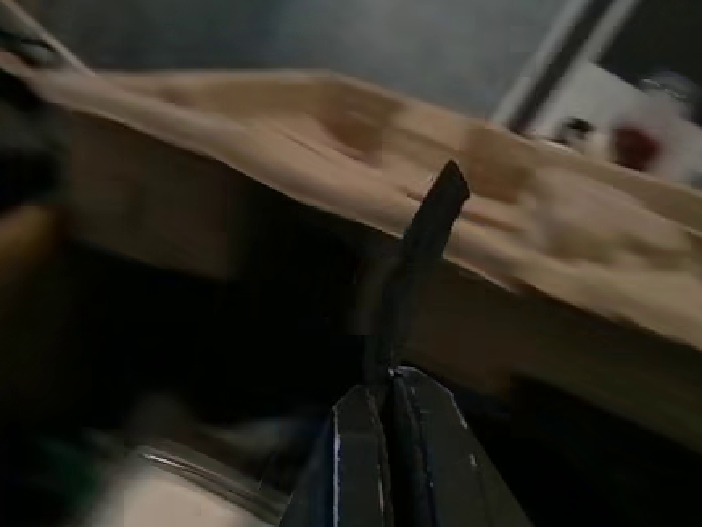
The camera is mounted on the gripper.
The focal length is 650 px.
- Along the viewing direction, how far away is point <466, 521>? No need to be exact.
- 7 centimetres.
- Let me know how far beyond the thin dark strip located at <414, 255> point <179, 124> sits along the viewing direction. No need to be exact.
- 5 centimetres.
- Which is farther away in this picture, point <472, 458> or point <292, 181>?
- Point <292, 181>.
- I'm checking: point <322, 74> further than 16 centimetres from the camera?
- Yes.
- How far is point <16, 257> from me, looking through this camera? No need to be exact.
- 17 centimetres.
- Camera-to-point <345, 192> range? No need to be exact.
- 16 centimetres.
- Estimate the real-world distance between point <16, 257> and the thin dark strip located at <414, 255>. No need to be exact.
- 11 centimetres.
